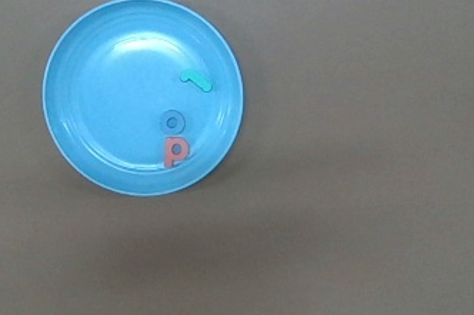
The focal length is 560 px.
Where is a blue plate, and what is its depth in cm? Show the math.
Pixel: (143, 86)
Endpoints: (43, 96), (241, 96)
Span in pixels = 241 - 43 = 198 px
Real span ~ 19.6 cm
Depth = focal length * real span / span in pixels = 560 * 19.6 / 198 = 55.4 cm
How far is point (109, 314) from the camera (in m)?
0.61
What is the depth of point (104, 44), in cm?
55.4
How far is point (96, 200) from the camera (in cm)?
58.8
